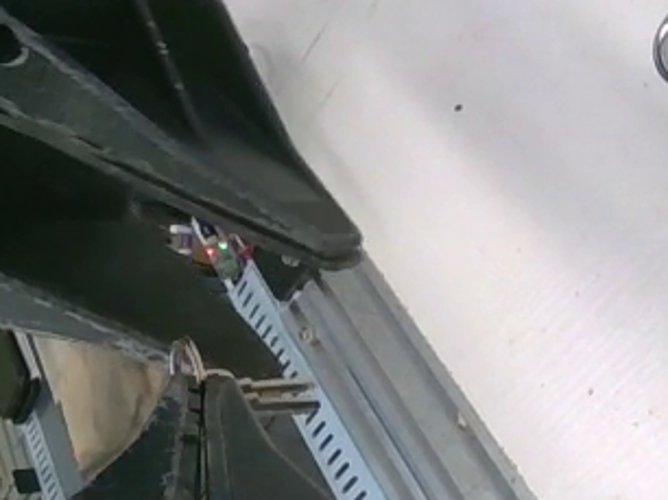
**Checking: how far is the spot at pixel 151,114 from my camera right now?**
About 18.1 centimeters.

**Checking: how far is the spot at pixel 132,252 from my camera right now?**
About 21.2 centimeters.

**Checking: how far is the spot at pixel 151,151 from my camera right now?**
About 16.6 centimeters.

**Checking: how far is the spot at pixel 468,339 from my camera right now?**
About 51.0 centimeters.

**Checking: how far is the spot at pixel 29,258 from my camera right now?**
About 19.2 centimeters.

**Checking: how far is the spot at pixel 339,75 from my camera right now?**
About 60.3 centimeters.

